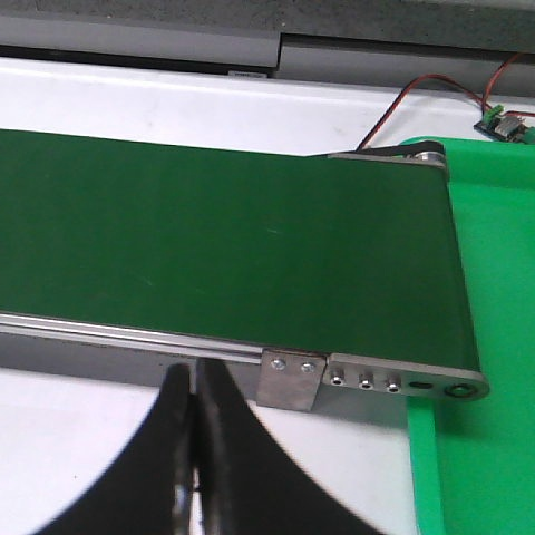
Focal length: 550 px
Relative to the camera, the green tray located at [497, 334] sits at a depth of 14.2 inches.
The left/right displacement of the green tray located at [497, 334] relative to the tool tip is 7.6 inches to the right.
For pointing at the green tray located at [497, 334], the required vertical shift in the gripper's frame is down.
